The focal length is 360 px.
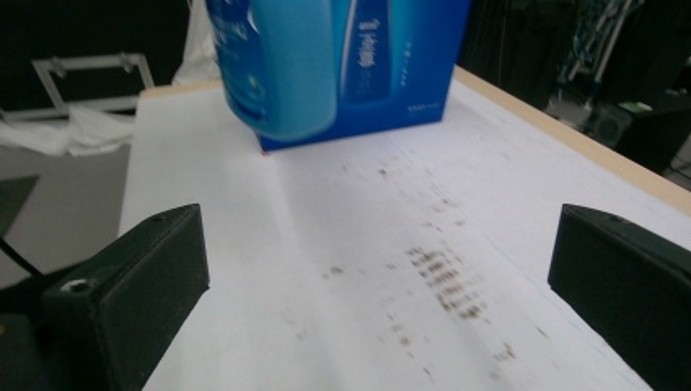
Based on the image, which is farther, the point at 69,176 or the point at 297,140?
the point at 69,176

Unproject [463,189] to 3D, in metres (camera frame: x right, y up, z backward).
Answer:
(0.122, 0.005, -0.364)

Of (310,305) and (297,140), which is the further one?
(297,140)

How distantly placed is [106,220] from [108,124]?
0.617 m

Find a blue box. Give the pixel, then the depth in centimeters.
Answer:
(408, 56), 40.2 centimeters

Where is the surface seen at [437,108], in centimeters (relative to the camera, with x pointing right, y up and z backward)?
(12.2, 11.4, -46.5)

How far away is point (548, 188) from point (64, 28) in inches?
74.84

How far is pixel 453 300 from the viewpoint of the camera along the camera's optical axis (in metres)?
0.258

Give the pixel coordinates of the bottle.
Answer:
(272, 62)

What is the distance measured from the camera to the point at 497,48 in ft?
6.366

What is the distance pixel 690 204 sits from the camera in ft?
1.157

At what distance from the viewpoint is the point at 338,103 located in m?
0.407

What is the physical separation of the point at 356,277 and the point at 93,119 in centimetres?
185.9

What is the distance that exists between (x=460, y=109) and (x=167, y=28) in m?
1.550

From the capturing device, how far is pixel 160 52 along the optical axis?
5.319 ft

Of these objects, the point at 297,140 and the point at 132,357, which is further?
the point at 297,140

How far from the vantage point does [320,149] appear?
42.0cm

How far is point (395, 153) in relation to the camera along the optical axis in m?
0.415

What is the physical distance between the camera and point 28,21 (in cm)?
143.0
